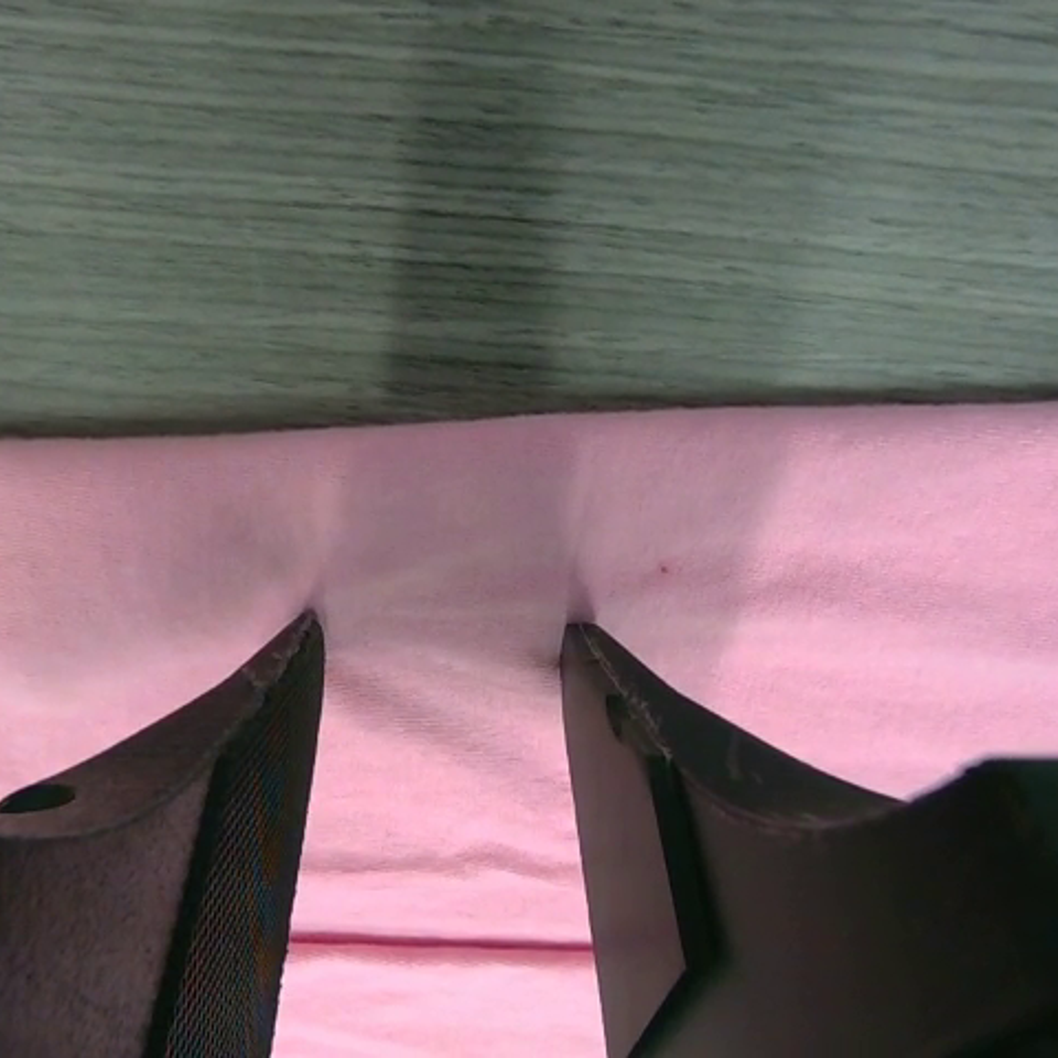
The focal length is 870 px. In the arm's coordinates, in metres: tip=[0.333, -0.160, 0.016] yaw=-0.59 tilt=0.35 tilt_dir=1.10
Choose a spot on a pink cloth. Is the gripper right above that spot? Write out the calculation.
Pink cloth: pixel (862, 574)
Spot straight below the gripper: (448, 630)
Gap right in the image ≈ 0.067 m
Gap up in the image ≈ 0.015 m
Image right, in the arm's axes = (cos(yaw), sin(yaw)) = (cos(-0.59), sin(-0.59)) = (0.831, -0.556)
Image up, in the arm's axes = (-sin(yaw), cos(yaw)) = (0.556, 0.831)
Move = gap right · image right + gap up · image up = 0.067 · (0.831, -0.556) + 0.015 · (0.556, 0.831) = (0.064, -0.025) m
New position = tip + move = (0.333, -0.160) + (0.064, -0.025) = (0.397, -0.185) m
Distance to move = √(0.064² + (-0.025)²) = 0.069 m
Lined up (within 0.02 m)? 0.069 ≥ 0.02, so no
